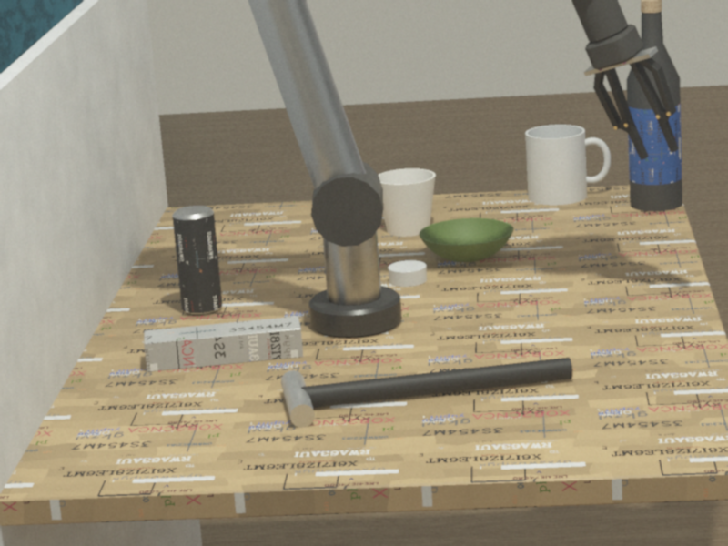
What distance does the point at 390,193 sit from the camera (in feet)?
9.284

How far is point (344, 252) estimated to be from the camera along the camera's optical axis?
2438 mm

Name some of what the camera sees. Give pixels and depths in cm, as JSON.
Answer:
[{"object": "cylinder", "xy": [407, 273], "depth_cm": 262.4}, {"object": "mug", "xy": [560, 164], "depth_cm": 293.7}]

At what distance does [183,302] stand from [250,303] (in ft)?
0.297

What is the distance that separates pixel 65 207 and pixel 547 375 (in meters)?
0.617

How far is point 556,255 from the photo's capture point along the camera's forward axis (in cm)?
271.8

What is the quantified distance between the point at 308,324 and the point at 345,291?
0.084 m

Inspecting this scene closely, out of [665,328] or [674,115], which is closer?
[665,328]

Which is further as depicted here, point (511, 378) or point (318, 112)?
point (318, 112)

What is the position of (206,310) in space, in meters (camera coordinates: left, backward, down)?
(0.202, -2.568, 0.048)

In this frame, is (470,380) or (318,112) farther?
(318,112)

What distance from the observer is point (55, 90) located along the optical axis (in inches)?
93.88

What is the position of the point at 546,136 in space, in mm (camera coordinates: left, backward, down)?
(-273, -3010, -204)

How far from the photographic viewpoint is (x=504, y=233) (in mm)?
2752

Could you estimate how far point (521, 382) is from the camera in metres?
2.248

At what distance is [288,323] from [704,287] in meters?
0.543

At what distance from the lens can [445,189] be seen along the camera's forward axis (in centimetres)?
599.5

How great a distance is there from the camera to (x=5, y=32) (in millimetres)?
6780
